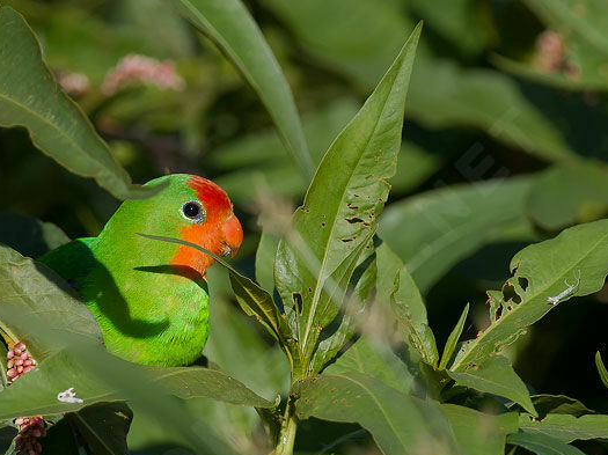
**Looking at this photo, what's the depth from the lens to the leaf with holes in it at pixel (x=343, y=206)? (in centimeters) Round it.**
Estimated at 37cm.

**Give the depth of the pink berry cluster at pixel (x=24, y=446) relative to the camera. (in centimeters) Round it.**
It's 38cm away.

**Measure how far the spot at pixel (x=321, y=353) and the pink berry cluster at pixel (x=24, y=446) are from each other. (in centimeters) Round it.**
Somewhere around 8cm.

